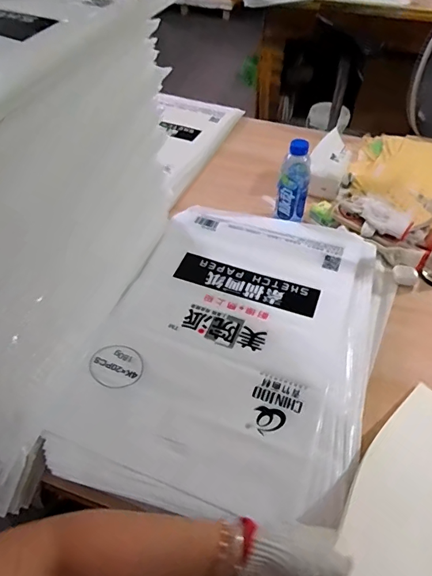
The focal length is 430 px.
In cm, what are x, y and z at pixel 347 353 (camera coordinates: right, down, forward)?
(22.2, 11.1, 72.6)

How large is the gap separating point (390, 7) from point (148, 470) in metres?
2.454

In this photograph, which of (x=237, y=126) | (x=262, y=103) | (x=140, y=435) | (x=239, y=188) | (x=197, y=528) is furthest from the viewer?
(x=262, y=103)

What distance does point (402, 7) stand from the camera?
211.3 cm

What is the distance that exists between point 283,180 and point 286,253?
0.178 meters

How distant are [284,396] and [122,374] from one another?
0.846 ft

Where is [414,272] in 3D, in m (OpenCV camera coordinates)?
(0.414, -0.033, 0.895)

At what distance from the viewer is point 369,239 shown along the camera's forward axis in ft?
3.070

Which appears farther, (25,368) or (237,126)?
(237,126)

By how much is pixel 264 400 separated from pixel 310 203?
55.3 cm

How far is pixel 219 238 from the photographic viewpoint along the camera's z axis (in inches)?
35.35

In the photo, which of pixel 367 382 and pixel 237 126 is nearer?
pixel 367 382

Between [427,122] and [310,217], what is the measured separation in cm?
61.3

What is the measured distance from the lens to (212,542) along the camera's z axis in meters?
0.405

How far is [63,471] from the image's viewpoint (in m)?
0.586

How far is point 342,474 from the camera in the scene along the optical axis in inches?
23.09

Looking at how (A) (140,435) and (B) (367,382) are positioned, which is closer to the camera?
(A) (140,435)

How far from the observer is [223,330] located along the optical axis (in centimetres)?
75.2

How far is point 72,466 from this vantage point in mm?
585

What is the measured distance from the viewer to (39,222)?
498 millimetres

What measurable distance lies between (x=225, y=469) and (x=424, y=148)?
1.033 meters

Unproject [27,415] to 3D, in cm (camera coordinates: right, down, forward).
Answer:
(-25.3, 17.2, 57.7)

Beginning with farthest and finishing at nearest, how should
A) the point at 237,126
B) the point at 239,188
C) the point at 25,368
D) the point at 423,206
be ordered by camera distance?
the point at 237,126 > the point at 239,188 > the point at 423,206 > the point at 25,368
